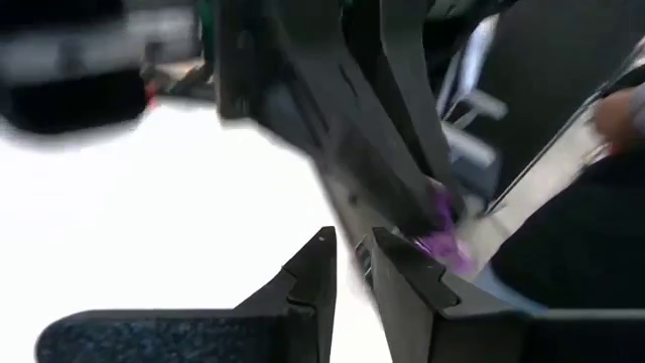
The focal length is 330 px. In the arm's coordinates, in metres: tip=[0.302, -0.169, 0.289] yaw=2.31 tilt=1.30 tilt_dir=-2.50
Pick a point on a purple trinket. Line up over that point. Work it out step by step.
Purple trinket: pixel (441, 240)
Where the gripper would land: (355, 241)
Gap right in the image: about 0.014 m
Gap up in the image: about -0.017 m
Image right, in the arm's axes = (cos(yaw), sin(yaw)) = (cos(2.31), sin(2.31)) = (-0.674, 0.739)
Image up, in the arm's axes = (-sin(yaw), cos(yaw)) = (-0.739, -0.674)
Move = gap right * image right + gap up * image up = 0.014 * (-0.674, 0.739) + (-0.017) * (-0.739, -0.674) = (0.003, 0.022) m
Goal = tip + move = (0.302, -0.169) + (0.003, 0.022) = (0.305, -0.147) m
Length of the move = sqrt(0.003^2 + 0.022^2) = 0.022 m
Lined up already (within 0.02 m)? 0.022 >= 0.02, so no
